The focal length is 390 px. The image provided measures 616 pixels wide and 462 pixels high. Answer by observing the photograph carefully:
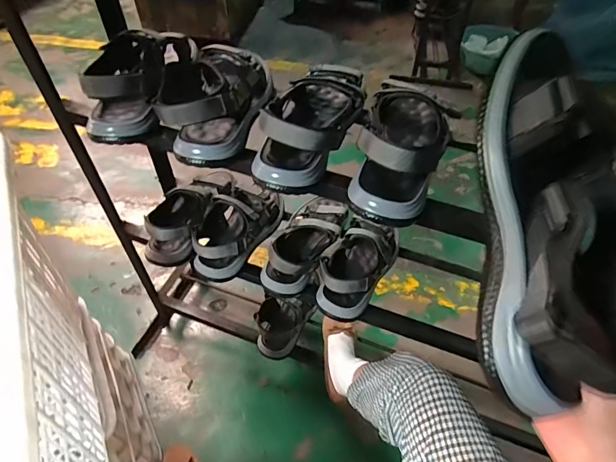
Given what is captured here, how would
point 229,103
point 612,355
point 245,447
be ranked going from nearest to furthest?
point 612,355, point 229,103, point 245,447

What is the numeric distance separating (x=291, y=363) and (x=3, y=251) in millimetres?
769

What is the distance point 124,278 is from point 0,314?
893 millimetres

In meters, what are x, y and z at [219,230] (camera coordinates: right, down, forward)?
(-0.182, 0.000, 0.796)

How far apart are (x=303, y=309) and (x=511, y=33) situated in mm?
2308

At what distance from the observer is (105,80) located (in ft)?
1.694

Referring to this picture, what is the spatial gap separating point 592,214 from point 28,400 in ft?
1.644

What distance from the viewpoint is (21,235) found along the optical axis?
2.013 feet

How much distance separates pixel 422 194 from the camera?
1.523ft

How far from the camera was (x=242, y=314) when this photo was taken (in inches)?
45.16

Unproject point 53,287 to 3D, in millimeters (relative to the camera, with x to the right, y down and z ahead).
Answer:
(-443, 98, 676)

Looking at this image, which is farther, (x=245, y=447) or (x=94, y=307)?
(x=94, y=307)

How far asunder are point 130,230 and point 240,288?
0.434 m

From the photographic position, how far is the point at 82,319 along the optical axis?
80.4cm

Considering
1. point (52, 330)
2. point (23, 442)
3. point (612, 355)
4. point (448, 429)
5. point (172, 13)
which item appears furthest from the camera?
point (172, 13)

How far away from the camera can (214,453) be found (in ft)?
2.942

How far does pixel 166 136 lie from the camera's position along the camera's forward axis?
1.887 feet

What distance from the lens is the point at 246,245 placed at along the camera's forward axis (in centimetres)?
76.0

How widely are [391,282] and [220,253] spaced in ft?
2.228

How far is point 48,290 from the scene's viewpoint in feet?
2.127

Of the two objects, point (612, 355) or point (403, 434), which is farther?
point (403, 434)

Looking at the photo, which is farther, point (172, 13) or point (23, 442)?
point (172, 13)

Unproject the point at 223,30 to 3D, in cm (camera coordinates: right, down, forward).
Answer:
(-45.8, -108.7, 210.7)
